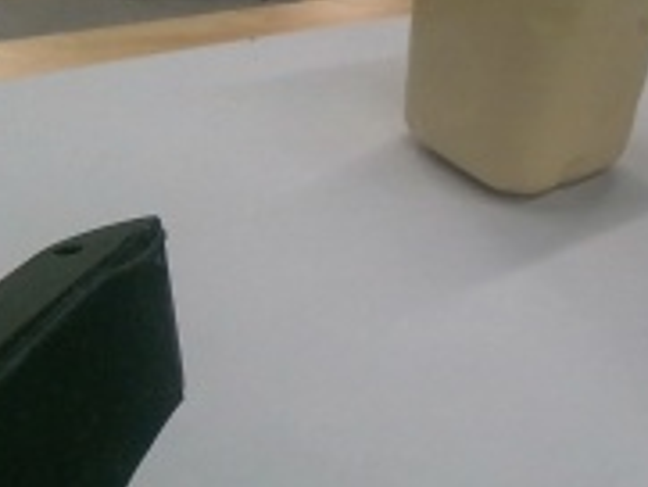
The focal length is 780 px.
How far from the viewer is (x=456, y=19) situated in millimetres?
297

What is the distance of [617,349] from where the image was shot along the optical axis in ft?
0.798

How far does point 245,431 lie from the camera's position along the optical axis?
0.217 meters

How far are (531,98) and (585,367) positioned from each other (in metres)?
0.106

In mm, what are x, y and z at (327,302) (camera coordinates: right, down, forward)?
(2, 20, 263)

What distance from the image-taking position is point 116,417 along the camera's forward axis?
85 mm

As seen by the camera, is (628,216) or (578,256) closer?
(578,256)

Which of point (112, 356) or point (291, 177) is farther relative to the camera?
point (291, 177)

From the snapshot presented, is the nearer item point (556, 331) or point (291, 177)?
point (556, 331)

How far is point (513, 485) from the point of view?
20.1cm

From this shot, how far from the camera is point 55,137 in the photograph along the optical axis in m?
0.346

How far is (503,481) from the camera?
20.2cm

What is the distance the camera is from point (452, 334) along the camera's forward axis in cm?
25.0

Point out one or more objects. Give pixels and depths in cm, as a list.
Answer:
- cup [538, 30]: 27.0 cm

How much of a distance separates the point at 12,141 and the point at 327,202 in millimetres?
131

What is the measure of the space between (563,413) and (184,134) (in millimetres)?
209

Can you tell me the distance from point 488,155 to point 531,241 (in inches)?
1.57

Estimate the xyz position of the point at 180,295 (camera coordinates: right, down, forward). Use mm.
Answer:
(-44, 17, 264)
